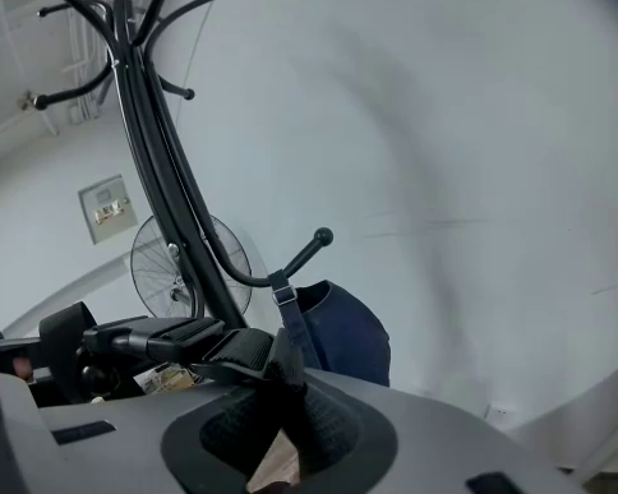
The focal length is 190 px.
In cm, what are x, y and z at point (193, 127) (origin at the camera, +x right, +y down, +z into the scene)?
(-72.4, -81.5, 104.7)

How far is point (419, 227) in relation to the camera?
0.440 metres

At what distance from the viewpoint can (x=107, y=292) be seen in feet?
4.200

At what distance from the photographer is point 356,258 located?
0.603 m

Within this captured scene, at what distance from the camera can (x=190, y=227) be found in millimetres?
168

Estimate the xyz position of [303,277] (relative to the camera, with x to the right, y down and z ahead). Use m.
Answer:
(-0.024, 0.134, 0.836)

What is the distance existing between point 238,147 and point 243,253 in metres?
0.585

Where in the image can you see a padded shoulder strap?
(257,355)

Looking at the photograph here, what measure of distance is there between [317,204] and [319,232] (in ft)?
1.432

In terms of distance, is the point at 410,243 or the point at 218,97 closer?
the point at 410,243

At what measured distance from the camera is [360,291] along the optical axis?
63.7 centimetres

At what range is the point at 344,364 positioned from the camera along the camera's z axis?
16.8 centimetres

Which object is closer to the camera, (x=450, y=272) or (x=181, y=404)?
(x=181, y=404)

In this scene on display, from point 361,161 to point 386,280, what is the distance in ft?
1.093

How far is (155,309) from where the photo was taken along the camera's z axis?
1024mm

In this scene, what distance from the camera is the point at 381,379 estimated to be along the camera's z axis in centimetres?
17.8

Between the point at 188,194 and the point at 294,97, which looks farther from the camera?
the point at 294,97

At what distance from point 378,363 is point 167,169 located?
300 mm
